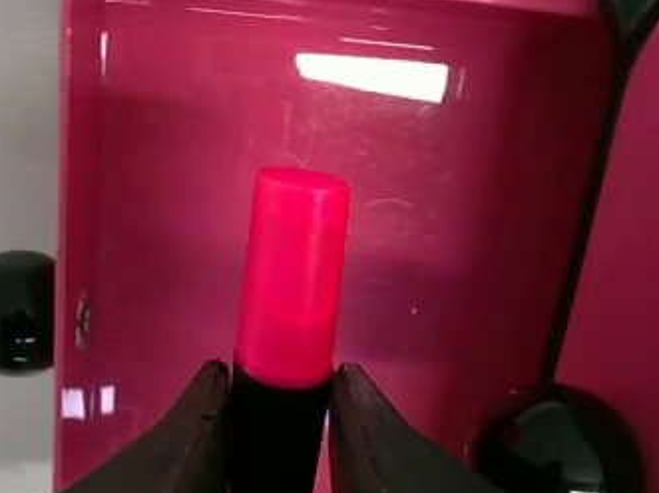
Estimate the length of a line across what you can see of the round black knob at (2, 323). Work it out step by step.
Actual size ≈ 2.8 cm
Opposite edges: (2, 253), (2, 372)
Size in the image = 372 - 253 = 119 px
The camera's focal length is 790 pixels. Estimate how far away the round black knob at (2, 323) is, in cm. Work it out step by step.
Depth = focal length * actual size / size in the image = 790 * 2.8 / 119 = 18.6 cm
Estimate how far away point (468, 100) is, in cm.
19.1
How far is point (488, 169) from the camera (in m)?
0.20
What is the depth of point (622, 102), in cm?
15.1
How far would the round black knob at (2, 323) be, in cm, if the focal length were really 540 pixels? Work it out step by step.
Depth = focal length * actual size / size in the image = 540 * 2.8 / 119 = 12.7 cm
